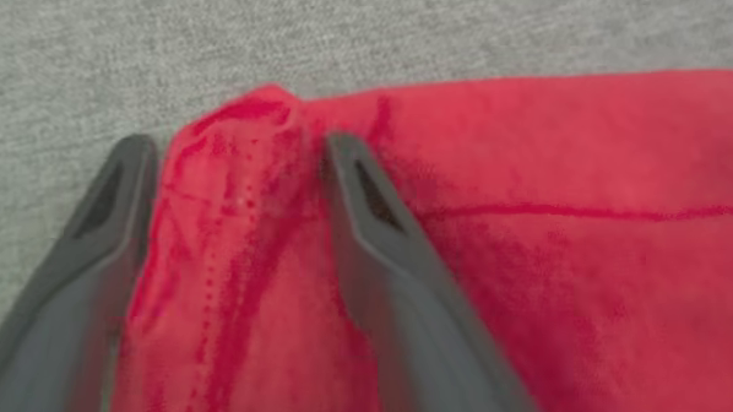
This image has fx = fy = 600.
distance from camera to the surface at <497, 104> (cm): 11.2
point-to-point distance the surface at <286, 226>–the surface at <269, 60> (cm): 3.1
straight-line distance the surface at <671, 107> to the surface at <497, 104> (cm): 3.0
